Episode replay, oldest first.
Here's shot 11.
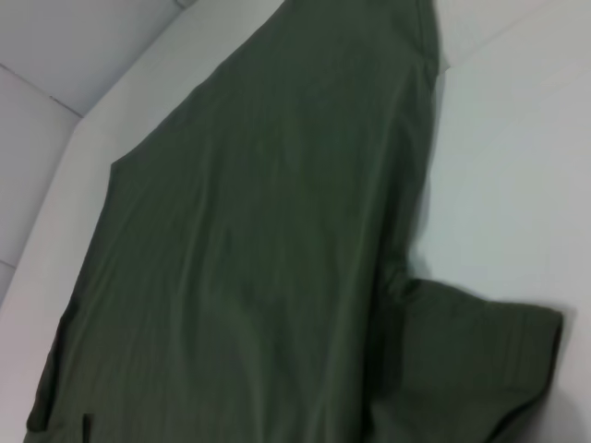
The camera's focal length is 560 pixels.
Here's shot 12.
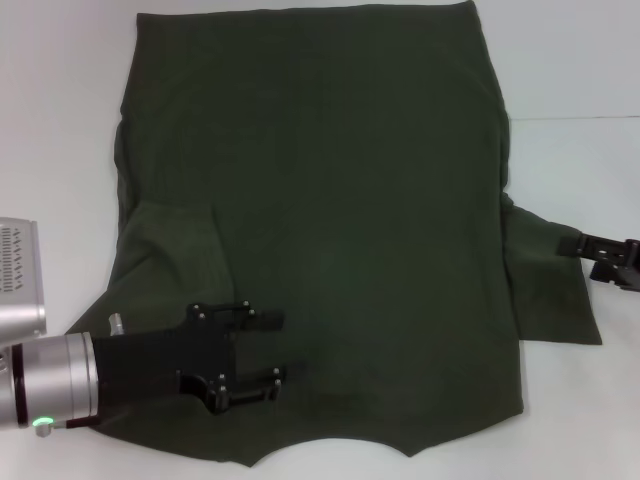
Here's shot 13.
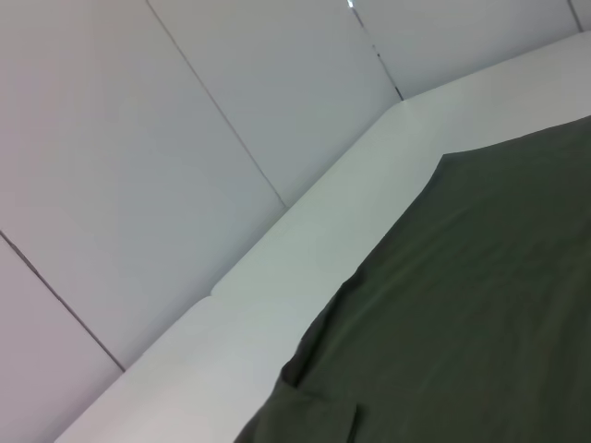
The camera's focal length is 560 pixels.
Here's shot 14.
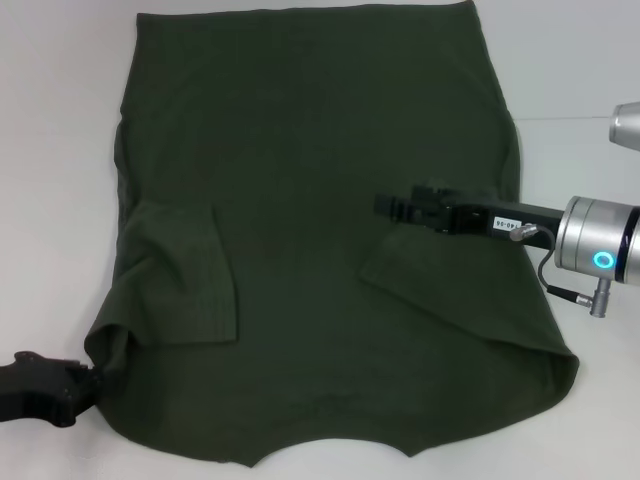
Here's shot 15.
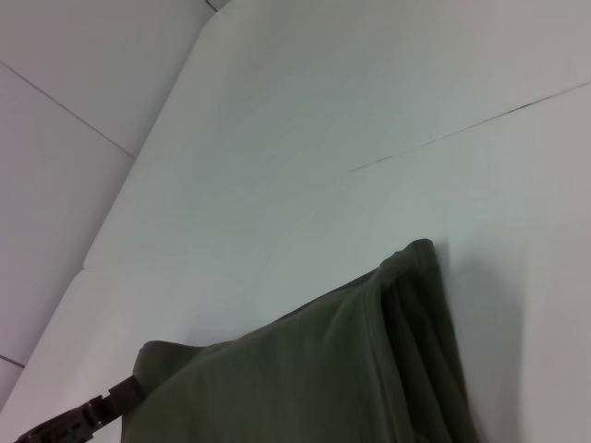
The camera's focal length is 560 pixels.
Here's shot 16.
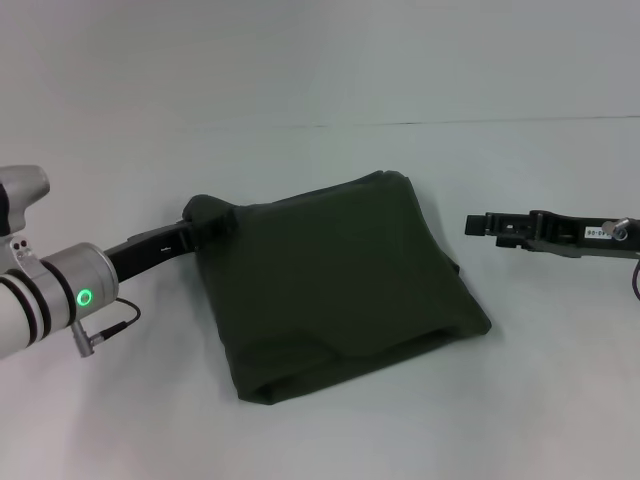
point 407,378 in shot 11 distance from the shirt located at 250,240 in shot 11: 8in.
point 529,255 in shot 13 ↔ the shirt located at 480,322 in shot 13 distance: 3in.
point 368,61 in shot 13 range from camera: 45in.
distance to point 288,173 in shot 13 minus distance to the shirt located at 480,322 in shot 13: 23in.
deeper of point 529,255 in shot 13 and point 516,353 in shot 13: Point 529,255 in shot 13.
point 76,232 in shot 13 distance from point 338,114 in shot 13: 21in.
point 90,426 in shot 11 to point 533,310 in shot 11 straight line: 15in.
